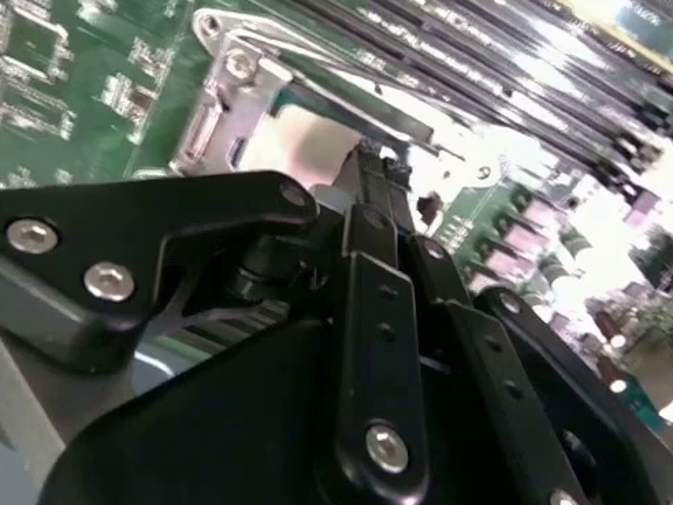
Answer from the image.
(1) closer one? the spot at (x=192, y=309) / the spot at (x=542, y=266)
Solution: The spot at (x=192, y=309).
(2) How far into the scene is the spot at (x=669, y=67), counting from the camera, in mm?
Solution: 152 millimetres.
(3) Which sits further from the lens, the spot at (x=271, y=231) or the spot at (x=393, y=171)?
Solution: The spot at (x=393, y=171).
